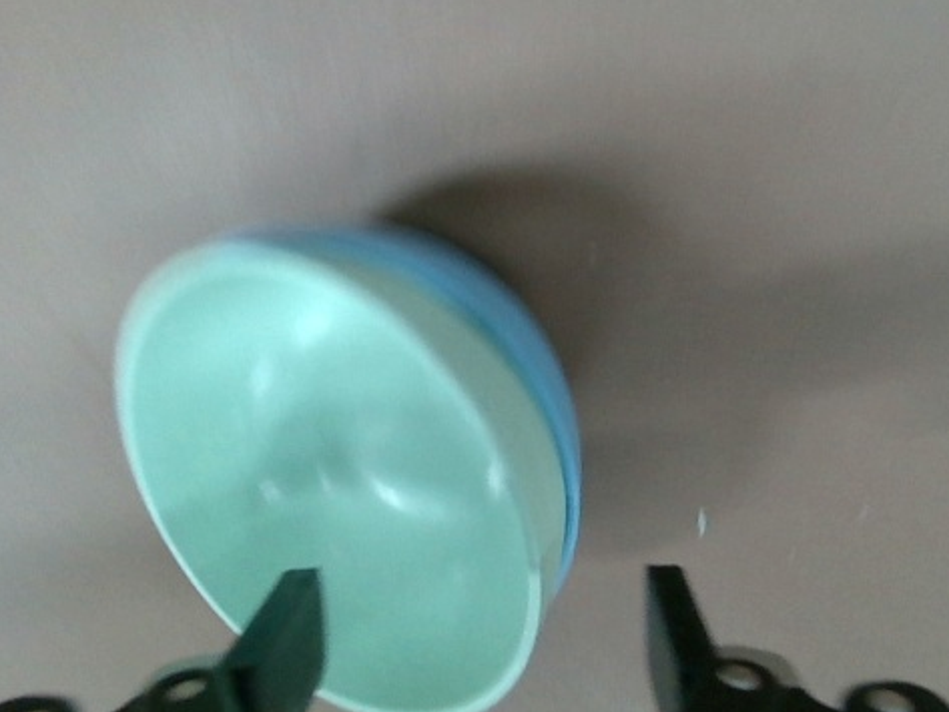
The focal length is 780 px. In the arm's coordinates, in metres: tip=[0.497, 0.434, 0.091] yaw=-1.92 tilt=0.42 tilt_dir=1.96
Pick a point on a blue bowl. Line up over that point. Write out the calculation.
Blue bowl: at (546, 378)
Spot straight below the gripper: (588, 396)
Gap right in the picture ≈ -0.002 m
Gap up in the picture ≈ 0.025 m
Picture right, in the arm's axes = (cos(yaw), sin(yaw)) = (cos(-1.92), sin(-1.92)) = (-0.342, -0.940)
Picture up, in the arm's axes = (-sin(yaw), cos(yaw)) = (0.940, -0.342)
Move = gap right × picture right + gap up × picture up = -0.002 × (-0.342, -0.940) + 0.025 × (0.940, -0.342) = (0.024, -0.007) m
Goal = tip + move = (0.497, 0.434) + (0.024, -0.007) = (0.521, 0.427) m
Length of the move = √(0.024² + (-0.007)²) = 0.025 m
Already lined up (within 0.02 m)? 0.025 ≥ 0.02, so no
